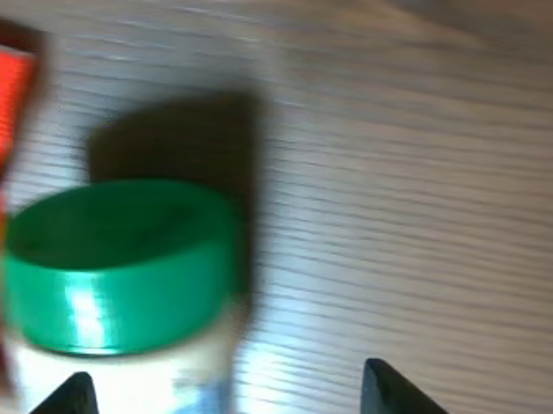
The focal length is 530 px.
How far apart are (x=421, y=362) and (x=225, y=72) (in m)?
0.12

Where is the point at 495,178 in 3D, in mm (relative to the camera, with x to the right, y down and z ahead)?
(67, -9, 172)

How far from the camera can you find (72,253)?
0.13 m

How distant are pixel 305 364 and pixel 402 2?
0.13 metres

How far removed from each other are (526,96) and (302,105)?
64mm

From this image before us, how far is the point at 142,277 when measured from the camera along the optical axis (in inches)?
4.87

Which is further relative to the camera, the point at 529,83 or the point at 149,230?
the point at 529,83

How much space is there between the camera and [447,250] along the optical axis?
0.18 metres

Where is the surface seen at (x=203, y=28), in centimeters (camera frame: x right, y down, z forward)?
(-2.2, -5.3, 15.7)

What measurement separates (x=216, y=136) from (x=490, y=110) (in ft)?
0.27

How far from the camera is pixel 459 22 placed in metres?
0.16

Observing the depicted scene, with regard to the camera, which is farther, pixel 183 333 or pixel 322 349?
pixel 322 349

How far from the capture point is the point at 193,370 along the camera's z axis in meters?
0.13

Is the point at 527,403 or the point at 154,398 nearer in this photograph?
the point at 154,398

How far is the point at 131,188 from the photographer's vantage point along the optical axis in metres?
0.15

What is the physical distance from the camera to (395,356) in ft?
0.65

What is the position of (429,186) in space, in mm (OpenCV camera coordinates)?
(48, -6, 174)

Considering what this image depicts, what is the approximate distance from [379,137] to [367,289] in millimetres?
54

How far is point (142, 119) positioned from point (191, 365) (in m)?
0.08

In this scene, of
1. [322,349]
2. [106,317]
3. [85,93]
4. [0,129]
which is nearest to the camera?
[106,317]

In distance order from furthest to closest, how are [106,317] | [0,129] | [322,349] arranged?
[322,349] → [0,129] → [106,317]

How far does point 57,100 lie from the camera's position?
16.5 cm

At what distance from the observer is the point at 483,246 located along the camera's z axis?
181mm
